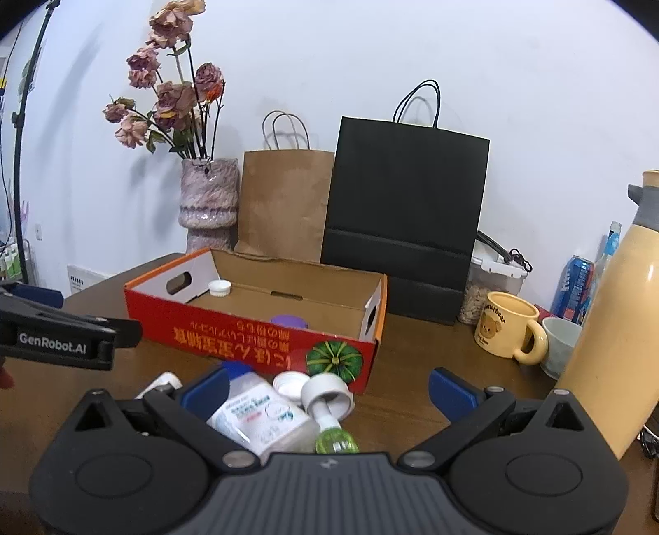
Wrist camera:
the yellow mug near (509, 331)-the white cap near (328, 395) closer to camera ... The white cap
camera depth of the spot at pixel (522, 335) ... 40.6 centimeters
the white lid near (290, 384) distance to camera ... 30.8 centimeters
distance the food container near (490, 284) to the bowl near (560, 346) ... 17.7 centimeters
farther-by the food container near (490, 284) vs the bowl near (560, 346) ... 14.2 centimeters
